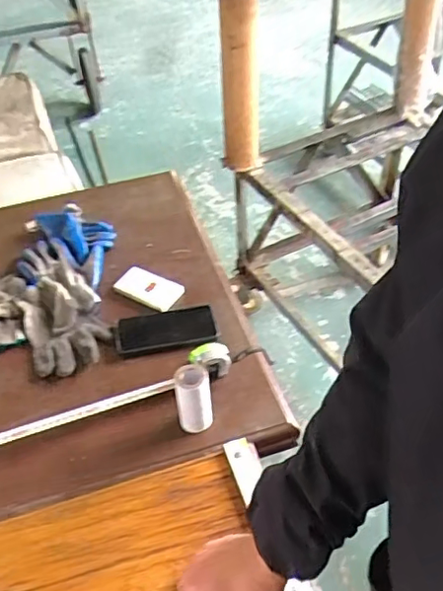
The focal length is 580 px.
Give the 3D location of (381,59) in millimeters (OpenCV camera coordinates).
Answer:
(691, -1018, 2520)

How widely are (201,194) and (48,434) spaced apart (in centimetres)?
184.9

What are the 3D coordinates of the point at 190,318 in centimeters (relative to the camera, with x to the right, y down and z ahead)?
(-4.9, 3.7, 93.4)

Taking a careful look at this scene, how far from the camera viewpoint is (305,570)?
0.535 meters

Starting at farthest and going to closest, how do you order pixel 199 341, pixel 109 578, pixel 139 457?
1. pixel 199 341
2. pixel 139 457
3. pixel 109 578

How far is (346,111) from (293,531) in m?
2.318

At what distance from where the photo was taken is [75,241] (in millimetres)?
1052

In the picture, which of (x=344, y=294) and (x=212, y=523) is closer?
(x=212, y=523)

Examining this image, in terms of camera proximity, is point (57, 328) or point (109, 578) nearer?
point (109, 578)

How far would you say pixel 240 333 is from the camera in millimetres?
908

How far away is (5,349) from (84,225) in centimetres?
29.2

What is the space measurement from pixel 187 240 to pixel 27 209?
33.9cm

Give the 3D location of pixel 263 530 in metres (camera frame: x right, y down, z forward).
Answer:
(0.040, 0.224, 0.546)

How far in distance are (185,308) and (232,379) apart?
0.558 ft

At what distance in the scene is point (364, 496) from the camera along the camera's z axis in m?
0.517

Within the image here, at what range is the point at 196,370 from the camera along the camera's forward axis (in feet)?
2.444

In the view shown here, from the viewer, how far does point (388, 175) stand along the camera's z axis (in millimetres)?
1929

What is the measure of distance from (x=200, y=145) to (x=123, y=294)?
197.9 centimetres

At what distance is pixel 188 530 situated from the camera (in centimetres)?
69.5

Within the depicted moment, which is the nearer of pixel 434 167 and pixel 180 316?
pixel 434 167

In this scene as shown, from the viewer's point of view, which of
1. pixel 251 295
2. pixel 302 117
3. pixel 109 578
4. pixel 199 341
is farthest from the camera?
pixel 302 117

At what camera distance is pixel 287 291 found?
76.07 inches

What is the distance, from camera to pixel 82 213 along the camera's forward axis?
1114 mm
